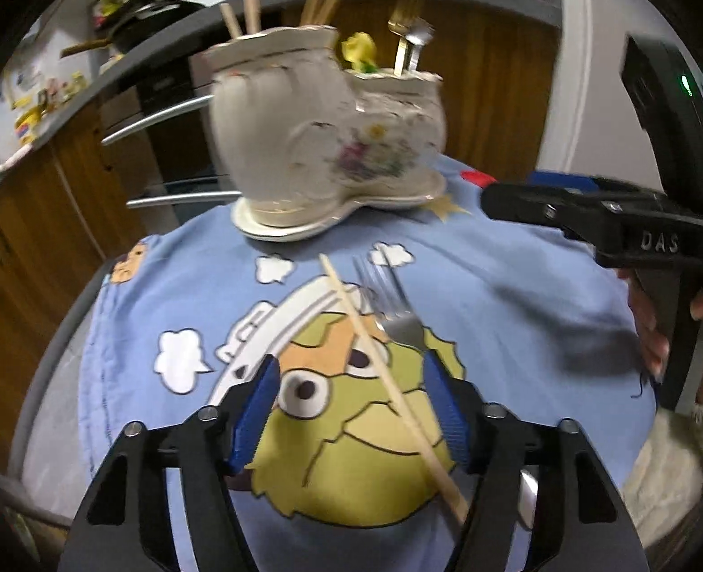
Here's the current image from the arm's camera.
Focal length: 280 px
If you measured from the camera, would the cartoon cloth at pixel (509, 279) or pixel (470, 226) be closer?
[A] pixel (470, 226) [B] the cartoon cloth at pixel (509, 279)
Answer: [B] the cartoon cloth at pixel (509, 279)
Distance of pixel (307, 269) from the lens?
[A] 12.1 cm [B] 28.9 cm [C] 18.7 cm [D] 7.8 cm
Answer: [C] 18.7 cm
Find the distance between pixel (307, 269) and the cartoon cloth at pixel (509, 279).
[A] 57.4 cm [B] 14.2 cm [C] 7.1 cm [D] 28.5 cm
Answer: [B] 14.2 cm
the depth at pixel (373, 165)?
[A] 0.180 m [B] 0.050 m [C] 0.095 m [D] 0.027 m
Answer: [A] 0.180 m
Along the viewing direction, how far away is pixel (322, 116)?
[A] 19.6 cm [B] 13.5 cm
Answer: [B] 13.5 cm
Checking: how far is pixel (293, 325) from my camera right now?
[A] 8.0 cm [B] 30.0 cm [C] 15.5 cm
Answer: [C] 15.5 cm
